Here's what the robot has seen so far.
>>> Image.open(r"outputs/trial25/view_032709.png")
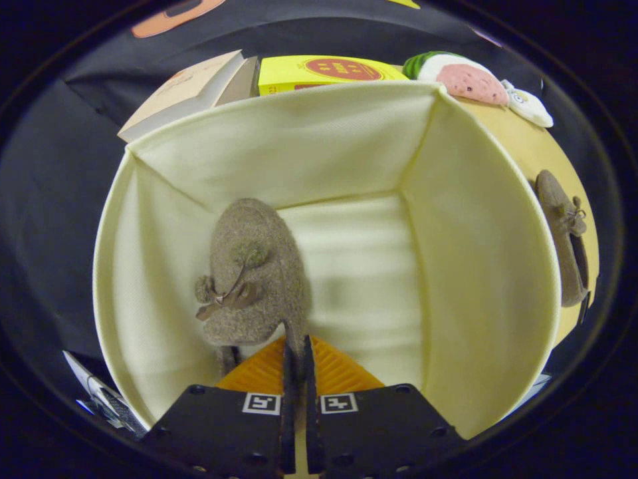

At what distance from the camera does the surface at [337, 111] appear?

approximately 0.092 meters

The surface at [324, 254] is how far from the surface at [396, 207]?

approximately 0.093 meters

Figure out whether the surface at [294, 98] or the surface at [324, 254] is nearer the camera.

the surface at [294, 98]

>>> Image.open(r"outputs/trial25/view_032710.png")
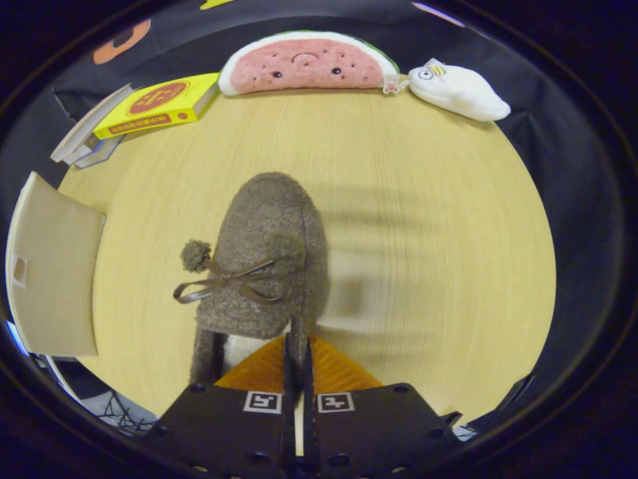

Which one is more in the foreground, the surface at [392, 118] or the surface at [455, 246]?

the surface at [455, 246]

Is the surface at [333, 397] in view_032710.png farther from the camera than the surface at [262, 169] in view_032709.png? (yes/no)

no

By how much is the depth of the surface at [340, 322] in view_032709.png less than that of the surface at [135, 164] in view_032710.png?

0.058 meters

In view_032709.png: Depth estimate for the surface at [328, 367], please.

approximately 0.093 meters

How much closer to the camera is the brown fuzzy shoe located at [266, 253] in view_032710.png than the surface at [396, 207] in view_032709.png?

0.076 meters

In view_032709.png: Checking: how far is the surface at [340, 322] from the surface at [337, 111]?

approximately 0.185 meters

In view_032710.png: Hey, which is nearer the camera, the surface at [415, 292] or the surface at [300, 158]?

the surface at [415, 292]

